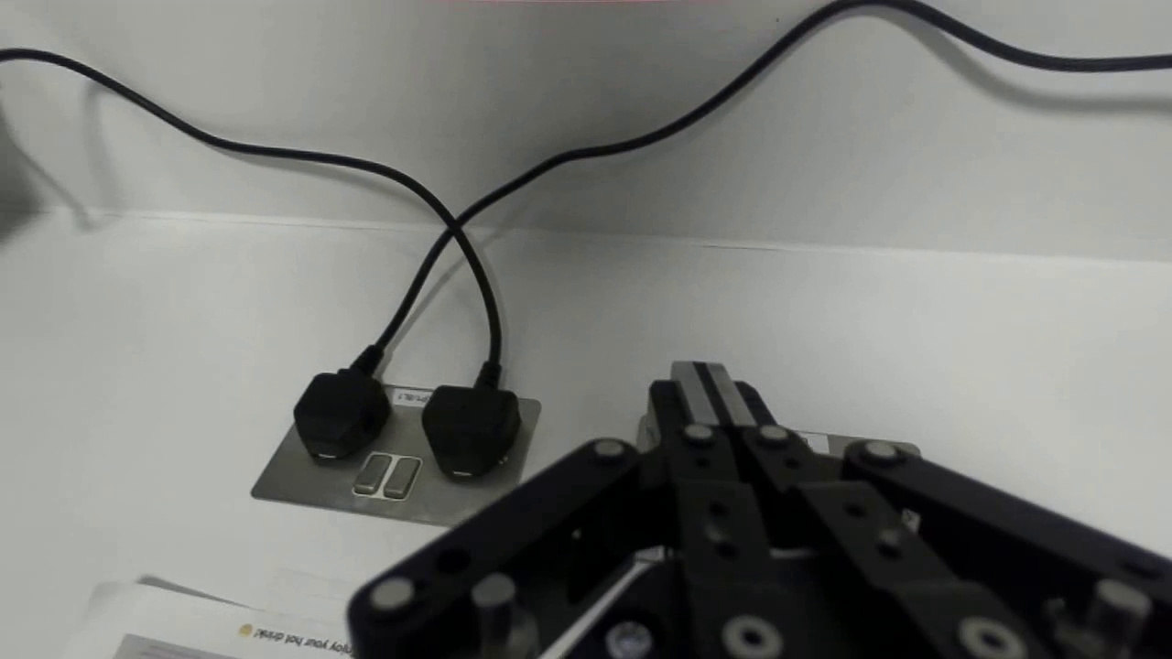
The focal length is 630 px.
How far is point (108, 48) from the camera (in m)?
0.45
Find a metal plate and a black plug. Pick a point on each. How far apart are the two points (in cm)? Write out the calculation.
Metal plate: at (307, 481), depth ≈ 34.6 cm
Black plug: at (470, 413), depth ≈ 33.8 cm
Gap in the image plane ≈ 9.9 cm
Depth gap = 34.6 - 33.8 = 0.8 cm
Distance = √(gap in the image plane² + depth gap²) = √(9.9² + 0.8²) = 9.9 cm
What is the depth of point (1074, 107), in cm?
35.4
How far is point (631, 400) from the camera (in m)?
0.37
